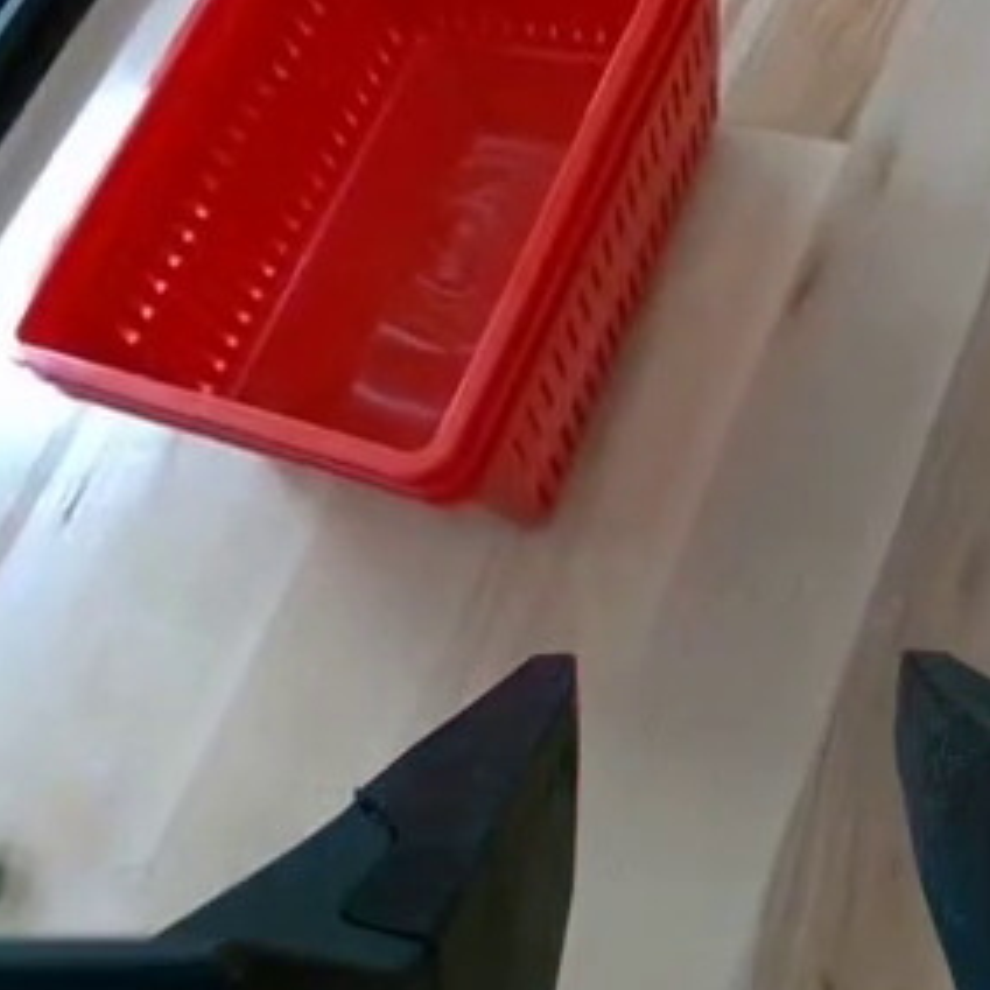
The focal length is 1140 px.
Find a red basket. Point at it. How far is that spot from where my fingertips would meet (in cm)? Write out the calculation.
Where the fingertips would meet: pixel (753, 712), depth ≈ 11.0 cm
Red basket: pixel (365, 246), depth ≈ 29.8 cm
Forward = object depth − fingertip depth = 29.8 − 11.0 = 18.8 cm
Right of the fingertips ≈ -8.4 cm
Down from the fingertips ≈ -8.9 cm
Total distance = √(forward² + right² + down²) = √(18.8² + (-8.4)² + (-8.9)²) = 22.4 cm
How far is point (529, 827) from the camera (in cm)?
7.8
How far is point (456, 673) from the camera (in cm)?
26.3
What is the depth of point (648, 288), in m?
0.29
